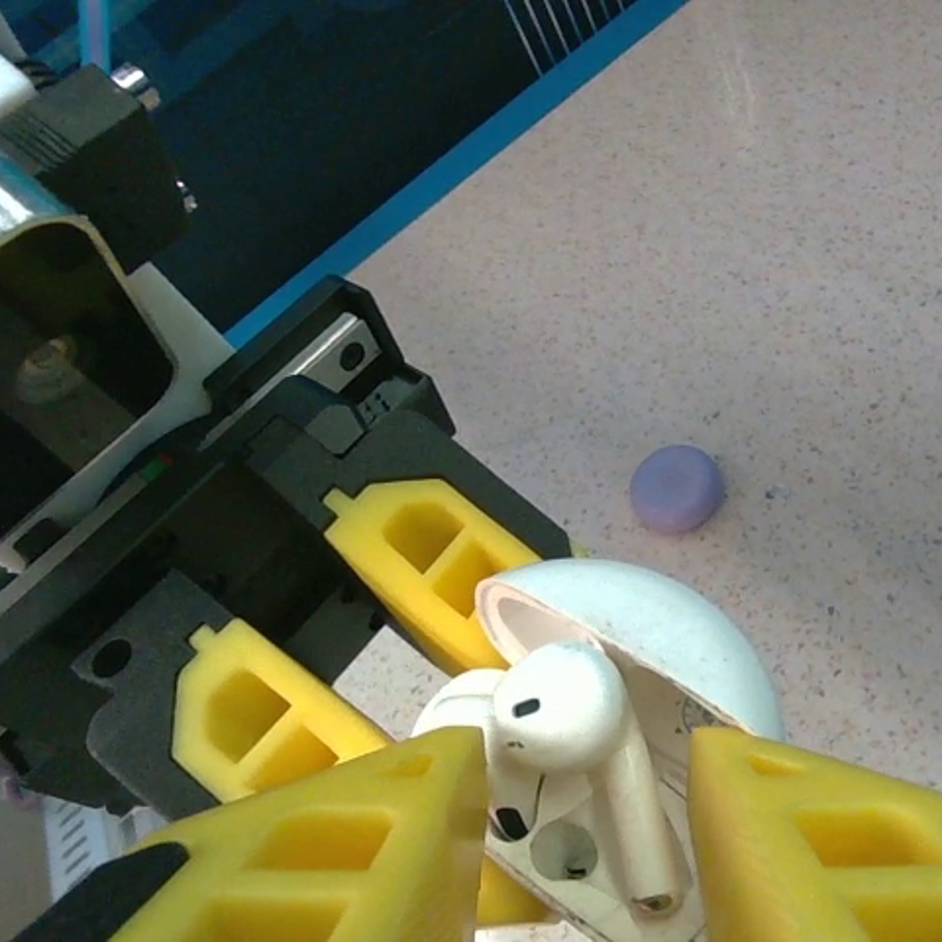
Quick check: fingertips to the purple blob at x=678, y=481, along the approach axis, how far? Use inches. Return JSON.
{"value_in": 12}
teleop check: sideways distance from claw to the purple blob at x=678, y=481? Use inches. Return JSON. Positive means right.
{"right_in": 2}
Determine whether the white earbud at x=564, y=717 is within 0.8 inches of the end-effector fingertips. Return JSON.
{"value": true}
